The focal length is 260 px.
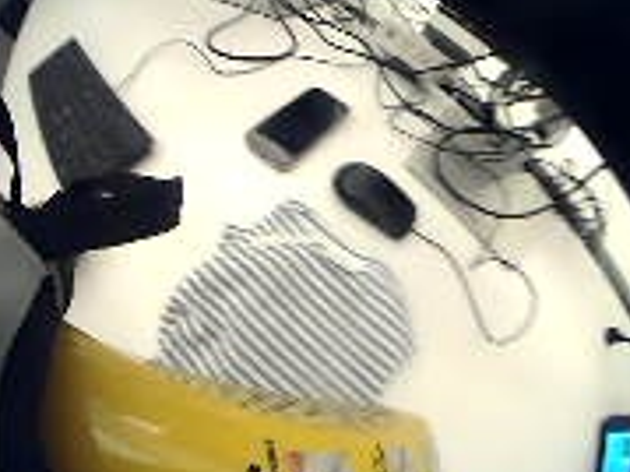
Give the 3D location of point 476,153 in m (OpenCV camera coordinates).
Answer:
(0.235, -0.124, 0.334)

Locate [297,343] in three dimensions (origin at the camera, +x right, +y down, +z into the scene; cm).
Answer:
(-1.8, 9.6, 23.1)

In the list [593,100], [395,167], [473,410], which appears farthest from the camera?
[395,167]

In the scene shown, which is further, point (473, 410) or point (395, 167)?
point (395, 167)

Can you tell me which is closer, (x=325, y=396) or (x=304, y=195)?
(x=325, y=396)

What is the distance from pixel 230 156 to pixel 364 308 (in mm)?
229

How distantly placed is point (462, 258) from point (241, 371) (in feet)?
0.930

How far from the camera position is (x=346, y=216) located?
304 mm

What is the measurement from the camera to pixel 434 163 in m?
0.336

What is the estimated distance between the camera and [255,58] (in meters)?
0.371

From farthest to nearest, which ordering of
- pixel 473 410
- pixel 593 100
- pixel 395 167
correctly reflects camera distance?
pixel 395 167, pixel 473 410, pixel 593 100

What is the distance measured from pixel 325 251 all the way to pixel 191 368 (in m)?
0.166

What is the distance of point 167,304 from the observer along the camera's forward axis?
0.233 meters

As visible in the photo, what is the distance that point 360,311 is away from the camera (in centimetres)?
24.7

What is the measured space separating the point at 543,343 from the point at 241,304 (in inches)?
15.93

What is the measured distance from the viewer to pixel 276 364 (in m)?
0.221

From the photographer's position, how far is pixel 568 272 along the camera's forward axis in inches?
12.82

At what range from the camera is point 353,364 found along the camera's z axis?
9.12 inches

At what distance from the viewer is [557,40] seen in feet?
0.444

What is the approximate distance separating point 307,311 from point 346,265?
0.058 meters

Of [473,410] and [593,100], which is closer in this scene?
[593,100]

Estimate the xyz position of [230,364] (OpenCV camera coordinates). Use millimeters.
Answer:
(-76, 110, 216)

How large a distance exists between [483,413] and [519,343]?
0.108 metres
